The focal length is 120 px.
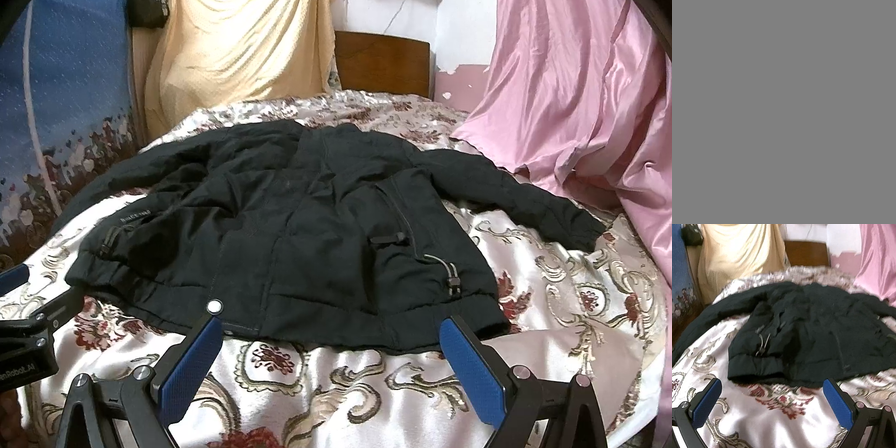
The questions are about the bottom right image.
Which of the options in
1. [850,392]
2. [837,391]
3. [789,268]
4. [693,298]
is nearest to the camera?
[837,391]

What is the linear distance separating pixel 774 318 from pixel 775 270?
1411mm

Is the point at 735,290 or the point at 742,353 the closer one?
the point at 742,353

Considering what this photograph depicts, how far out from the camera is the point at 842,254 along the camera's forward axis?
128.2cm

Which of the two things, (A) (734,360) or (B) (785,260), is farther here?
(B) (785,260)

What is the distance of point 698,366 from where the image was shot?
6.60 inches

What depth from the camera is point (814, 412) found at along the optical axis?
0.431 ft

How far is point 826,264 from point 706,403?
7.193ft

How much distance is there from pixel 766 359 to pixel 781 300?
1.025ft

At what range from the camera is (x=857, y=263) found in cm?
105.3

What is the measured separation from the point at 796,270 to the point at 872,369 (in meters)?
1.559

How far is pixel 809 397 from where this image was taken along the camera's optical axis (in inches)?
6.17

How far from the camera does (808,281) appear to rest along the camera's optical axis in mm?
901

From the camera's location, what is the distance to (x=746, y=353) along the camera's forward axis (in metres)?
0.191

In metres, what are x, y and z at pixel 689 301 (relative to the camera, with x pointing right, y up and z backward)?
(-0.843, 0.332, -0.792)

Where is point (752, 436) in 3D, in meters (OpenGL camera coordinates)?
(-0.029, -0.103, -0.087)

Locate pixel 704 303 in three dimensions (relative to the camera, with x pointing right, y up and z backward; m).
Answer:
(-0.977, 0.426, -1.204)

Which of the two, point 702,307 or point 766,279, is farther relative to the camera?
point 702,307

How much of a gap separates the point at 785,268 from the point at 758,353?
5.676 ft

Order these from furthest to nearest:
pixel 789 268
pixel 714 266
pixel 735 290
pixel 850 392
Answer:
1. pixel 789 268
2. pixel 714 266
3. pixel 735 290
4. pixel 850 392

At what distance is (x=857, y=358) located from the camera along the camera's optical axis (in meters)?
0.203

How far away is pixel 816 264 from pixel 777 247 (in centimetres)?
66.5

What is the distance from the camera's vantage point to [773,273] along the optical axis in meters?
1.312
